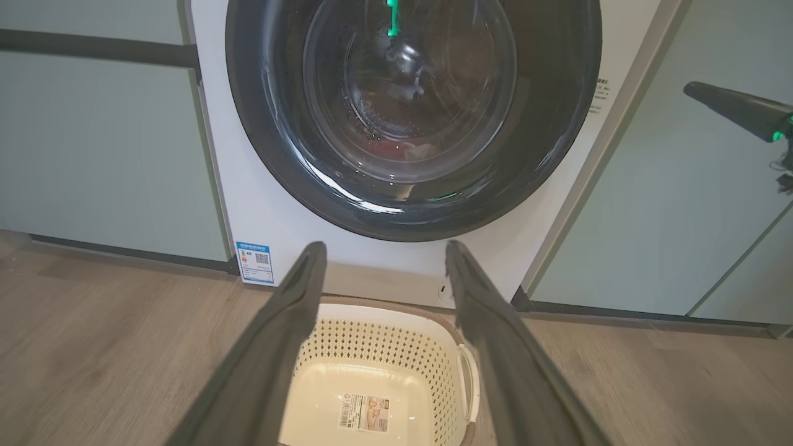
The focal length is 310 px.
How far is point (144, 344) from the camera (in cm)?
58.8
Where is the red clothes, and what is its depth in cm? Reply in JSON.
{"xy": [390, 147], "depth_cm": 51.5}
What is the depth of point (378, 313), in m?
0.545
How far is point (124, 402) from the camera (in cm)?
49.4
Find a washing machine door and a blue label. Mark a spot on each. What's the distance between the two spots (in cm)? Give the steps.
Washing machine door: pixel (557, 124), depth ≈ 42.9 cm
Blue label: pixel (254, 263), depth ≈ 66.9 cm
Gap in the image plane ≈ 58.7 cm
Depth gap = 66.9 − 42.9 = 24.0 cm
Straight-line distance = √(gap in the image plane² + depth gap²) = √(58.7² + 24.0²) = 63.4 cm
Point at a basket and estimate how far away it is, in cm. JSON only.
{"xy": [372, 340], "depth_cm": 57.3}
